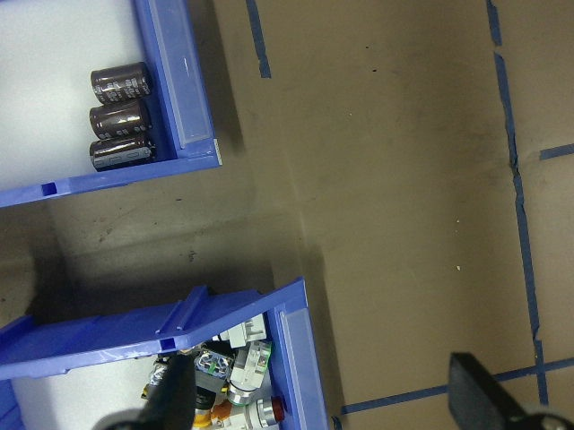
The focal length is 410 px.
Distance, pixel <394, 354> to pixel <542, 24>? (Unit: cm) roughly 37 cm
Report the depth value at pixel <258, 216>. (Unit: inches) roughly 17 in
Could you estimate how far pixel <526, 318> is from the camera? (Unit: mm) roughly 456 mm
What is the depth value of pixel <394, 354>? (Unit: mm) roughly 457 mm
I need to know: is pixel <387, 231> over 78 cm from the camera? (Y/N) N
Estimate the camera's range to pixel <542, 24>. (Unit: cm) roughly 41 cm
